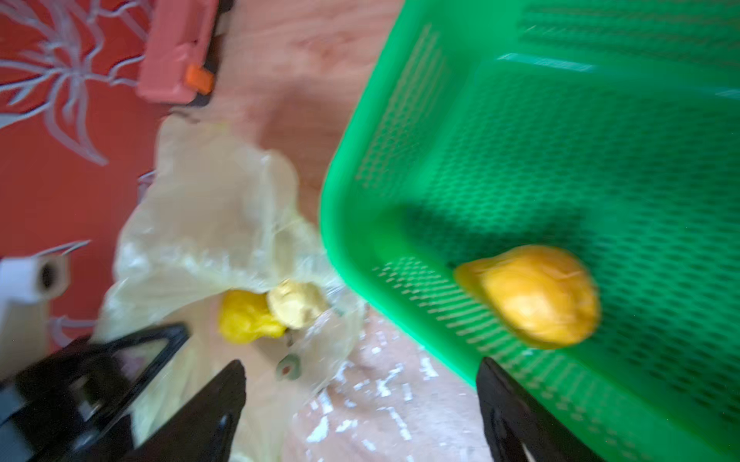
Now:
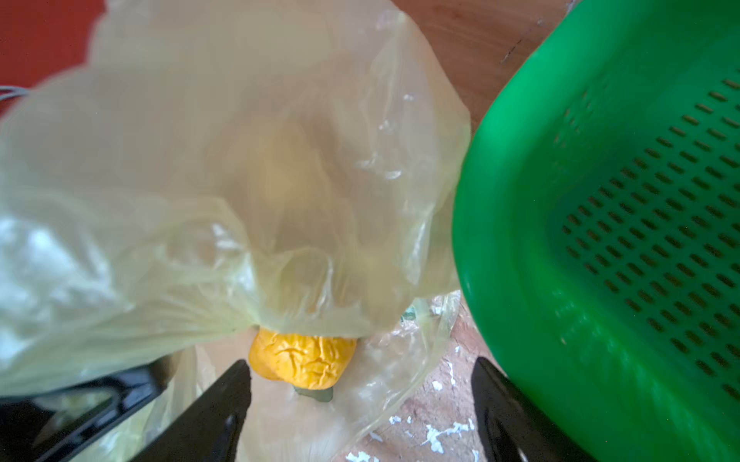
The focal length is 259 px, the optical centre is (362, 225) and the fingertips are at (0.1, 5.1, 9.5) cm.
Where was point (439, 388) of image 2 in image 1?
[378, 351]
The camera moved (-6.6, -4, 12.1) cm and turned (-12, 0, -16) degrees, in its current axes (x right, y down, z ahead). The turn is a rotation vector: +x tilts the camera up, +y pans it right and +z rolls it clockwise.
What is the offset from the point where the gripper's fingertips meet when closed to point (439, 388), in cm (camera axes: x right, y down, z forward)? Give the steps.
In image 1: (378, 351)
Lens distortion: small
With the camera's turn undone = (378, 351) rotated by (12, 0, 16) degrees = (351, 289)
Disparity in y = 289 - 388 = -99 px
Pixels from centre = 289 - 225 = 64 px
Depth = (focal length · move down - pixels from centre · move ahead) / disparity = (259 · (-4) - 64 · 12.1) / (-99) = (-1036 - 774.4) / (-99) = -1810.4 / (-99) = 18.3 cm
Right of the camera ≈ 5.5 cm
Down from the camera ≈ 10.8 cm
Offset = (right, down, depth) - fingertips = (5.5, 10.8, 18.3) - (0.1, 5.1, 9.5) = (5.4, 5.7, 8.8) cm
Would closing now pinch that exact spot? no
